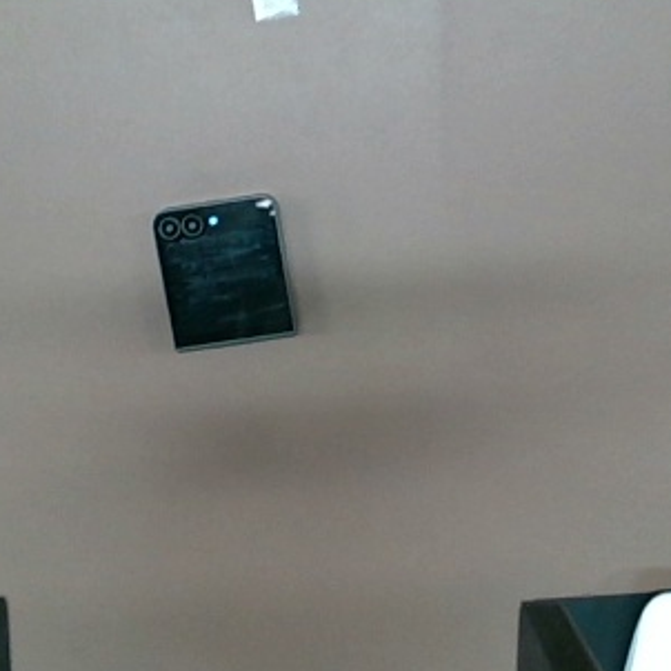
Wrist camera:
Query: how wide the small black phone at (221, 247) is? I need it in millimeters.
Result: Roughly 69 mm.
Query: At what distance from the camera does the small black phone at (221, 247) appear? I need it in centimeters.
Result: Somewhere near 50.2 cm.
